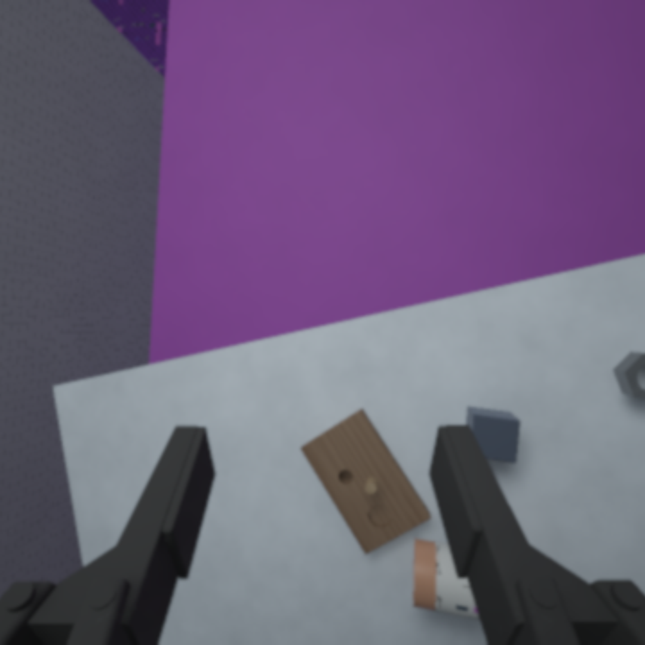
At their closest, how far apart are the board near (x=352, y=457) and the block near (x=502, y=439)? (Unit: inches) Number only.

2

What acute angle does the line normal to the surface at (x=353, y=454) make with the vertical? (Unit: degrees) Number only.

0

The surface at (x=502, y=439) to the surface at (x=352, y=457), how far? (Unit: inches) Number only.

5

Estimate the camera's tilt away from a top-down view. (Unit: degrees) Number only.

12

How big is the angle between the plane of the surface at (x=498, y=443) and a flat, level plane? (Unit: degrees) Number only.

0

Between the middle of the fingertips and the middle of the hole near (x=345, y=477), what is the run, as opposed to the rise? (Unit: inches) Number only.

4

